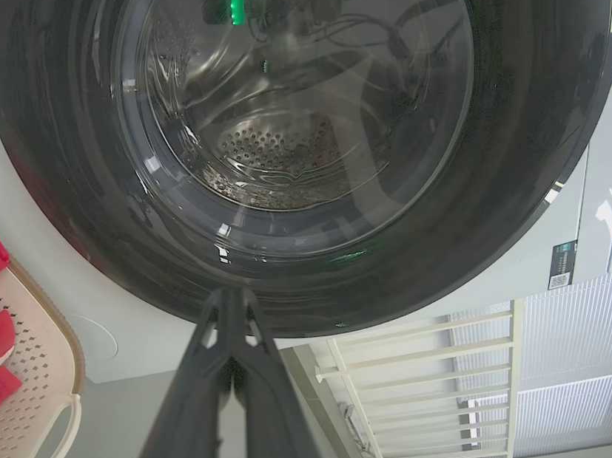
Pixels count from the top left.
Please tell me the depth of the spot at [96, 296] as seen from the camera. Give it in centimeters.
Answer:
43.9 centimeters from the camera.
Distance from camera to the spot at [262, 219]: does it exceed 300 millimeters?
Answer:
yep
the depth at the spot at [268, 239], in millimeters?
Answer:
Its depth is about 427 millimeters.
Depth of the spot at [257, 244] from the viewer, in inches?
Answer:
Estimated at 16.7 inches.
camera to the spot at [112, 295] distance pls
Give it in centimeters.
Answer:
43.6 centimeters or so.
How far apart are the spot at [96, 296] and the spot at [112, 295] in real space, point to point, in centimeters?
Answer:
Approximately 2.5 centimeters.
